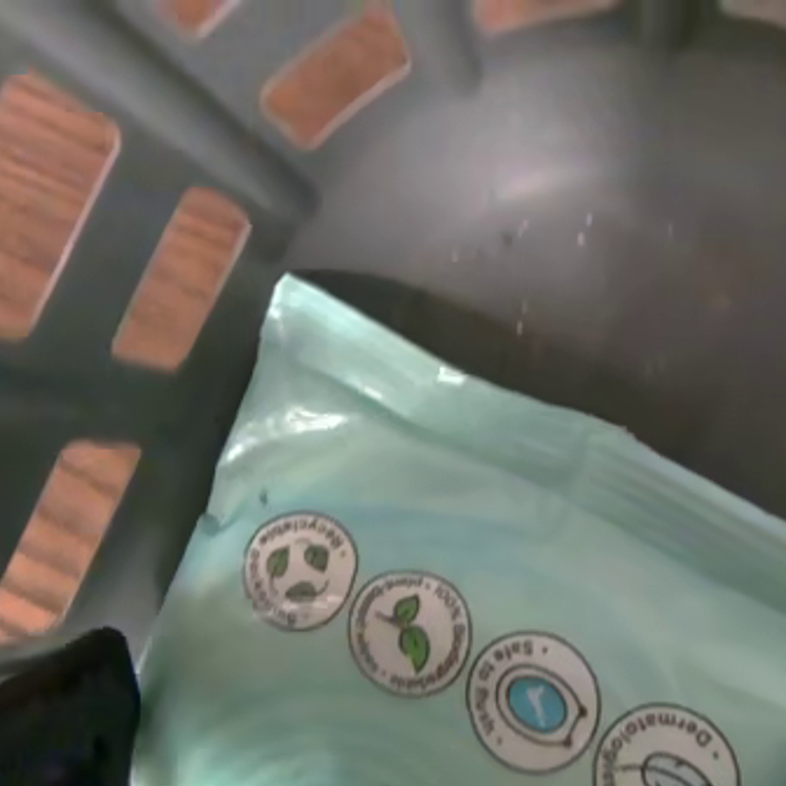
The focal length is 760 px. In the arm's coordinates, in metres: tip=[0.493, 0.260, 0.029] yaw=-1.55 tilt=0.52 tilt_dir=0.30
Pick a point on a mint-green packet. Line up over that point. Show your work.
Mint-green packet: at (501, 642)
Going straight down, the gripper lands at: (476, 691)
Gap right in the image ≈ 0.004 m
Gap up in the image ≈ 0.009 m
Image right, in the arm's axes = (cos(yaw), sin(yaw)) = (cos(-1.55), sin(-1.55)) = (0.021, -1.000)
Image up, in the arm's axes = (-sin(yaw), cos(yaw)) = (1.000, 0.021)
Move = gap right · image right + gap up · image up = 0.004 · (0.021, -1.000) + 0.009 · (1.000, 0.021) = (0.009, -0.004) m
Target = tip + move = (0.493, 0.260) + (0.009, -0.004) = (0.502, 0.256) m
Length of the move = √(0.009² + (-0.004)²) = 0.010 m
Already lined up (within 0.02 m)? 0.010 < 0.02, so yes
